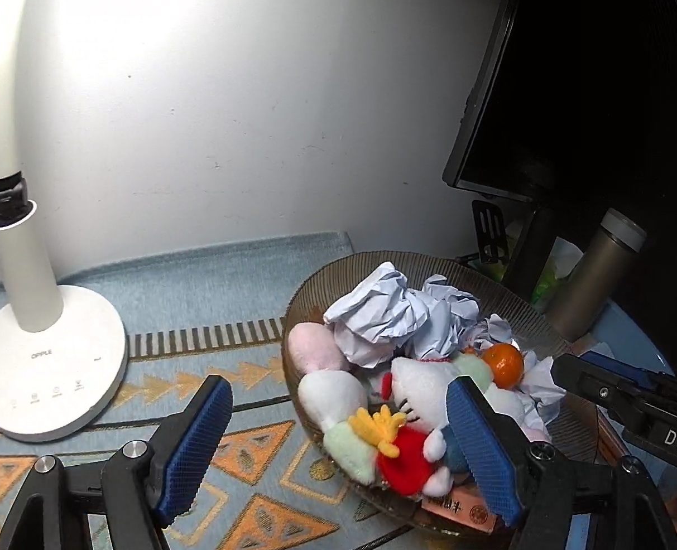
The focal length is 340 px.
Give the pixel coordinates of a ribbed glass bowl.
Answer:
[396, 259]

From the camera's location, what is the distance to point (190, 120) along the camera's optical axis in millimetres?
254

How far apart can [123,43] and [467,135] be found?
0.972 feet

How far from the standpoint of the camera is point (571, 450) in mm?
192

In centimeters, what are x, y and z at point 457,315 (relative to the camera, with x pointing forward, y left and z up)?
(29.4, -10.7, -3.6)

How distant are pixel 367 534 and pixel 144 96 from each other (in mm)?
368

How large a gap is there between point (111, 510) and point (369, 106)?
358 millimetres

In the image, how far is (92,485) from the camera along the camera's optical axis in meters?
0.055

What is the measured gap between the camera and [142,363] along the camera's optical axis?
240mm

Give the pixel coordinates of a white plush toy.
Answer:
(413, 391)

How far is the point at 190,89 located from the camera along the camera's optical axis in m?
0.238

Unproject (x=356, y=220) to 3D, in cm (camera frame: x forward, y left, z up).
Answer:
(40.2, -2.1, 6.5)

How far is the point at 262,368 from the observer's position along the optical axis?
27.4 cm

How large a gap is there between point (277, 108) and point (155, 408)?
27.1cm

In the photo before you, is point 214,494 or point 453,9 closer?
point 214,494

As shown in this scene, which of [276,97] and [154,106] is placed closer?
[154,106]

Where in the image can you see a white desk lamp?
[44, 363]

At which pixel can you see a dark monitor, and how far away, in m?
(563, 85), 0.242 m

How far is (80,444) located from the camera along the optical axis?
0.166m

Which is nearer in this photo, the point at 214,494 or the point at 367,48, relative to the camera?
the point at 214,494

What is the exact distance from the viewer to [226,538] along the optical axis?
0.508ft
